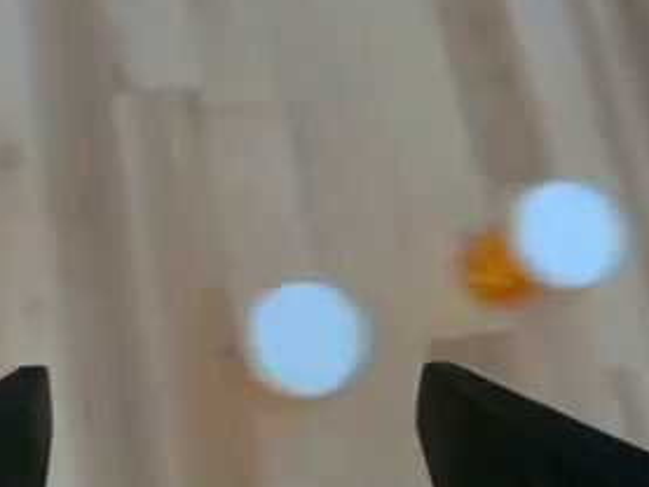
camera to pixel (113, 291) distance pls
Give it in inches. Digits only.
13.8
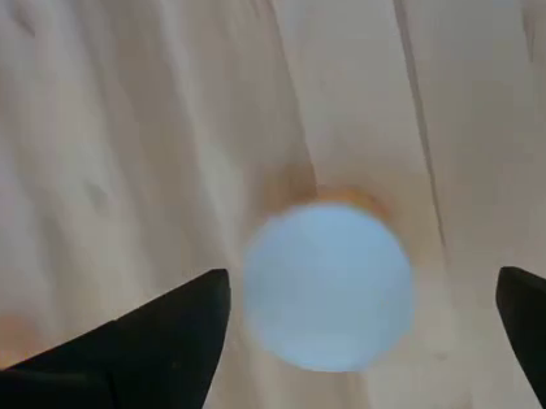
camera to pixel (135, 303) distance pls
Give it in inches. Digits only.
7.8
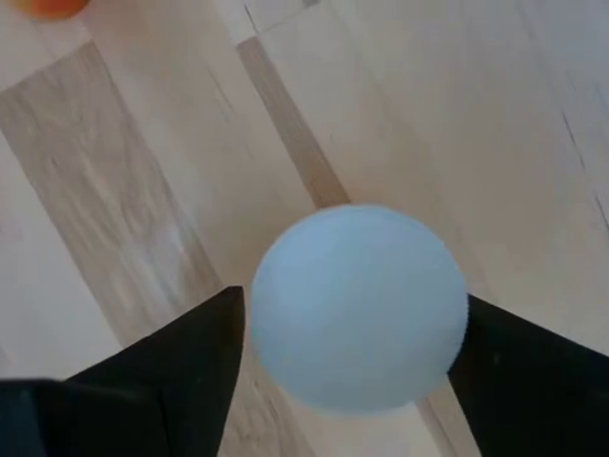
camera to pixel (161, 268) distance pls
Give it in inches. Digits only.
6.0
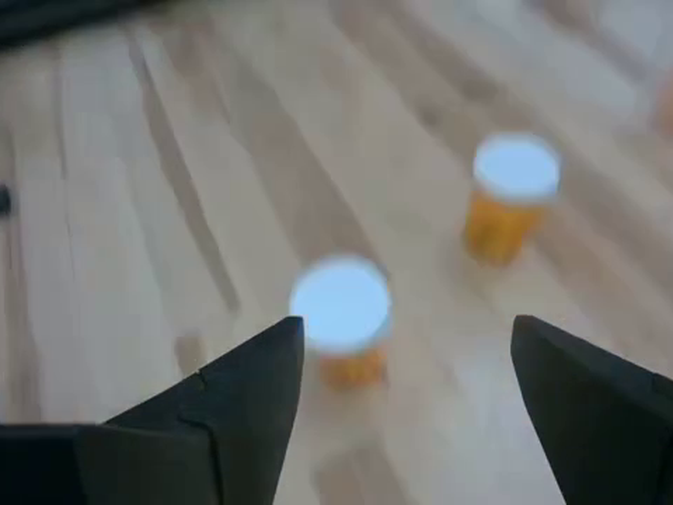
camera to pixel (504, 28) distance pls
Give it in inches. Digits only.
16.0
